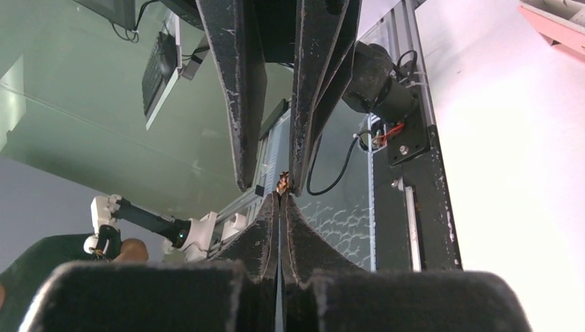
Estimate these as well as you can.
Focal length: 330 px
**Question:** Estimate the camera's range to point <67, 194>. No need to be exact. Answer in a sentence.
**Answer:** The distance from the camera to point <67, 194> is 173 centimeters.

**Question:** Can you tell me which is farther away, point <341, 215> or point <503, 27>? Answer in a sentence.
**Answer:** Of point <341, 215> and point <503, 27>, the more remote from the camera is point <341, 215>.

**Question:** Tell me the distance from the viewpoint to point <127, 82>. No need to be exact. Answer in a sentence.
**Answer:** By my estimate, point <127, 82> is 132 centimeters from the camera.

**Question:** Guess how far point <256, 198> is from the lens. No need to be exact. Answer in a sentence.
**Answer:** The camera is separated from point <256, 198> by 91 centimeters.

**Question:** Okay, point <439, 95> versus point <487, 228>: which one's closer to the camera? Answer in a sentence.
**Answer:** In this photo, of point <439, 95> and point <487, 228>, the one closer to the camera is point <487, 228>.

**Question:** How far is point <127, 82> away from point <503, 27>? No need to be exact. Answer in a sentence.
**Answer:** Measured point to point, point <127, 82> and point <503, 27> are 131 centimeters apart.

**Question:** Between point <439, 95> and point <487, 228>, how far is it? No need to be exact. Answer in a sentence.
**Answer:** The actual distance between point <487, 228> and point <439, 95> is close to 23 centimeters.

